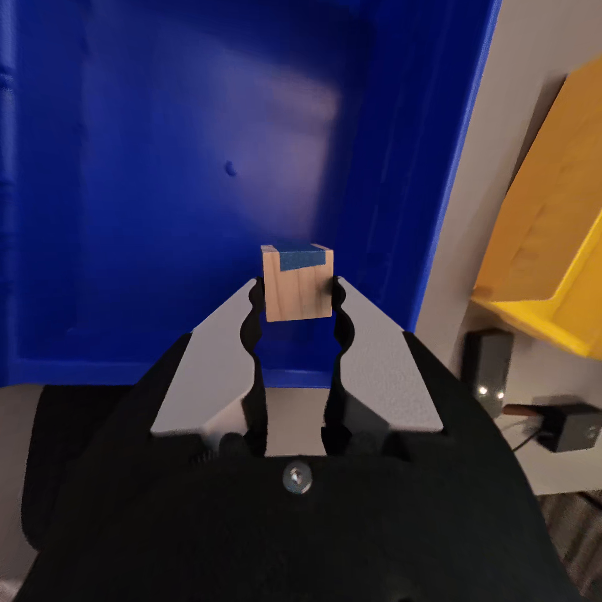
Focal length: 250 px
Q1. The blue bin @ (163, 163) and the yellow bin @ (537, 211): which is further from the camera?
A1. I'd go with the yellow bin.

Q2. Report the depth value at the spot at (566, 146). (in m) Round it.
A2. 0.26 meters from the camera.

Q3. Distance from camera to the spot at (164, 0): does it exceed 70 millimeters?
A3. Yes.

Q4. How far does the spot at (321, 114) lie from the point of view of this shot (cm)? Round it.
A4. Around 20 centimeters.

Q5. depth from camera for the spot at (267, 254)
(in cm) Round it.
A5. The camera is 13 centimeters from the spot at (267, 254).

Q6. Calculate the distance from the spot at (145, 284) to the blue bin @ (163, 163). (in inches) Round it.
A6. Roughly 3 inches in a straight line.

